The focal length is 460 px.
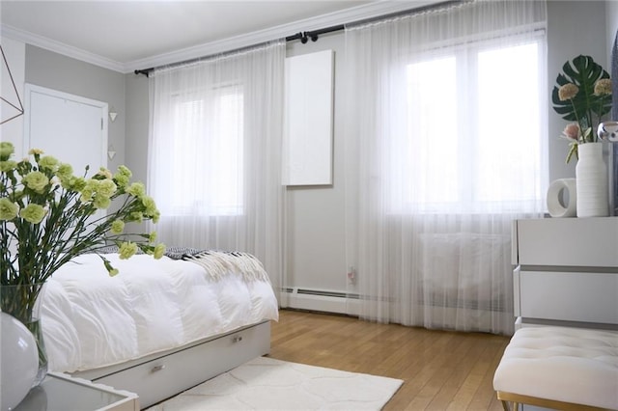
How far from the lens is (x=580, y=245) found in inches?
77.7

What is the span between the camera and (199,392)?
6.98 ft

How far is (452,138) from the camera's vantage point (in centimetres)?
351

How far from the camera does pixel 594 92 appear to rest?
2689 mm

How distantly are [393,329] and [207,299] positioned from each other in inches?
68.6

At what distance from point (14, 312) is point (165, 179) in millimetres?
4176

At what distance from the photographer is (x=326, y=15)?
161 inches

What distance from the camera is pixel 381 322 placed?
12.0 ft

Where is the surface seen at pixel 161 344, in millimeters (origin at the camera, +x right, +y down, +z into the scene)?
(-625, 592, 1964)

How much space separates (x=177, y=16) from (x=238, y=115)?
3.36 ft

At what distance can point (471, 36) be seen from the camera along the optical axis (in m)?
3.47

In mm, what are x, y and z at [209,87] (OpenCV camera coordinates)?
(-1026, -1215, 4754)

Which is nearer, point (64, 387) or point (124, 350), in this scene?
point (64, 387)

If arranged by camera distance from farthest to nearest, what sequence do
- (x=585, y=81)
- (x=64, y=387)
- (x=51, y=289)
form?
(x=585, y=81)
(x=51, y=289)
(x=64, y=387)

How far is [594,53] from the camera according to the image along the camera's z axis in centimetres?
314

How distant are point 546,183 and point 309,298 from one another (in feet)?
6.98

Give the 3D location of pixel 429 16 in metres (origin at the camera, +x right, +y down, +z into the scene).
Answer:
(0.95, -1.49, 3.65)

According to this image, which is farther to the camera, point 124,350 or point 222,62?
point 222,62

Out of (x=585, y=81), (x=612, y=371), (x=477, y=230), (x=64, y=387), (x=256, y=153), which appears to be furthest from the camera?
(x=256, y=153)

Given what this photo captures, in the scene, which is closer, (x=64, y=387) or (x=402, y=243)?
(x=64, y=387)

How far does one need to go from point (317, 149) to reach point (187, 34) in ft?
5.83

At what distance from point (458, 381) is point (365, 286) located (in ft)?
4.82

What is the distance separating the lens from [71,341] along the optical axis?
5.37 feet
